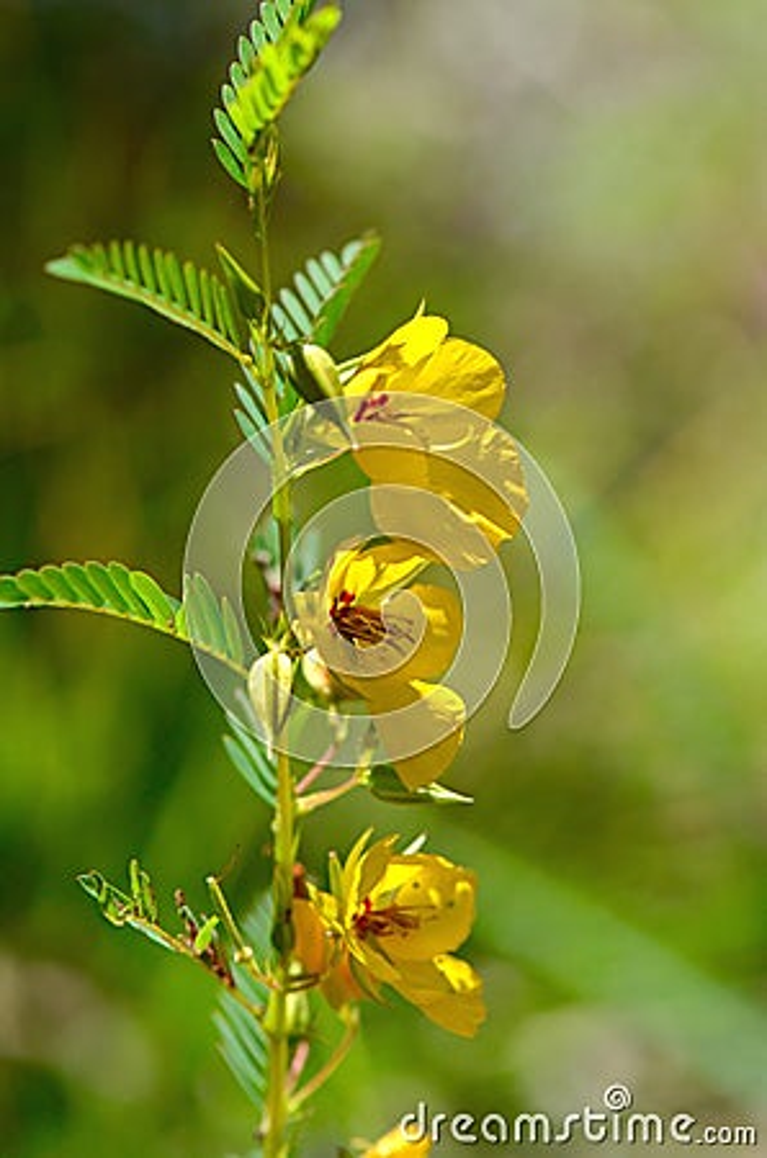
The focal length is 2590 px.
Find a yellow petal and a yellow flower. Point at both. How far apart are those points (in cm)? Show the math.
Yellow petal: at (425, 904), depth ≈ 37.1 cm
Yellow flower: at (438, 441), depth ≈ 36.5 cm
Offset across the image ≈ 6.6 cm
Depth offset = 37.1 - 36.5 = 0.6 cm
Total distance = sqrt(offset across the image^2 + depth offset^2) = sqrt(6.6^2 + 0.6^2) = 6.6 cm
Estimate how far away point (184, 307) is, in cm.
37.5
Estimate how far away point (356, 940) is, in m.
0.37
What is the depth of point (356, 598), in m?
0.37
